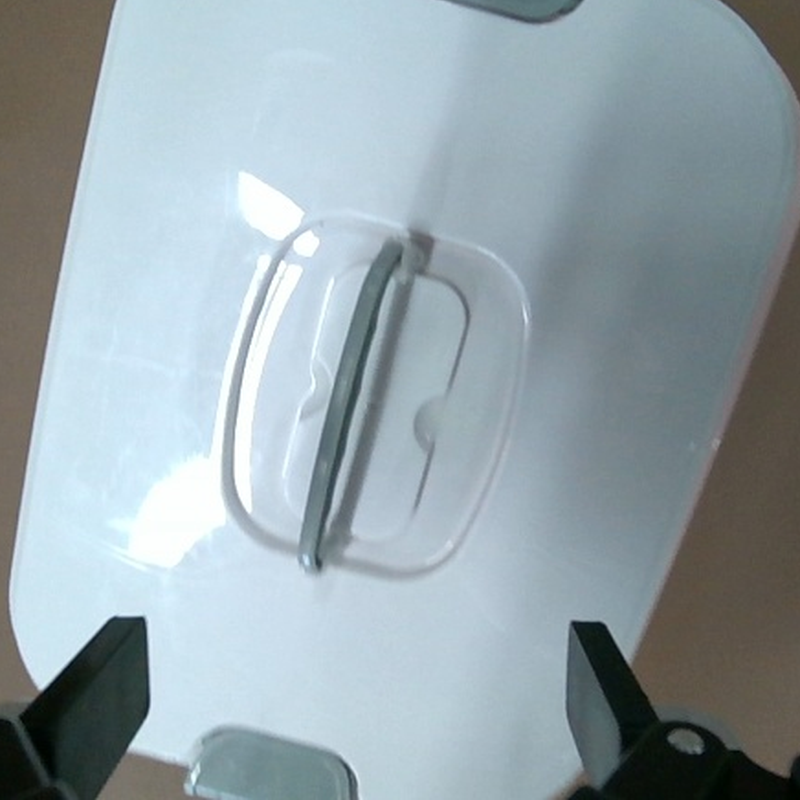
**to point at the lid seen at 422,263 how must the gripper move in left right and up down
Report lengths in cm.**
Right 2 cm, then up 9 cm.

**What is the projected distance from the fingertips to the lid seen at 422,263 along the approach direction, in cm?**
10 cm.

